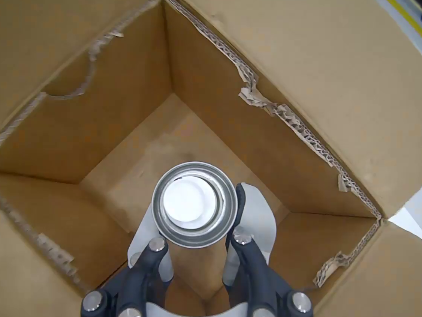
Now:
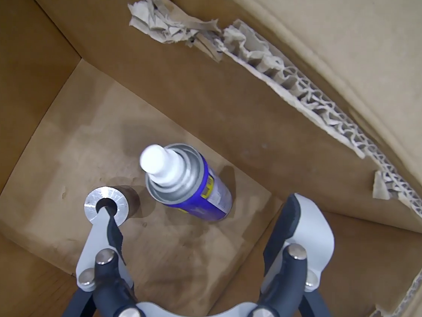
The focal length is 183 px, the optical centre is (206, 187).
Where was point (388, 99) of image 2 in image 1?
[343, 142]
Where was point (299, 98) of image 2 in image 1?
[304, 137]
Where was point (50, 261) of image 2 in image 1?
[117, 219]
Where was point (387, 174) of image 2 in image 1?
[344, 176]
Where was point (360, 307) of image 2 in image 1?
[332, 258]
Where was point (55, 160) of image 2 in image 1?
[141, 151]
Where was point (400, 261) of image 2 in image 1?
[357, 234]
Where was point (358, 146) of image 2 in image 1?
[329, 161]
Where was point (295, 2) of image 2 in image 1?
[308, 101]
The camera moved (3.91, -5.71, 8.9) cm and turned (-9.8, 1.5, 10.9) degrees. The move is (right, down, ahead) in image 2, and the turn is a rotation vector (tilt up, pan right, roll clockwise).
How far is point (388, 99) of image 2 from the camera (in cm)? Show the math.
In image 1: (343, 142)
Lens distortion: too large to triangulate
Estimated depth ≈ 6.4 cm
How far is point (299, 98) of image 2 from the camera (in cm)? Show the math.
In image 1: (304, 137)
Lens distortion: too large to triangulate
Estimated depth ≈ 6.7 cm
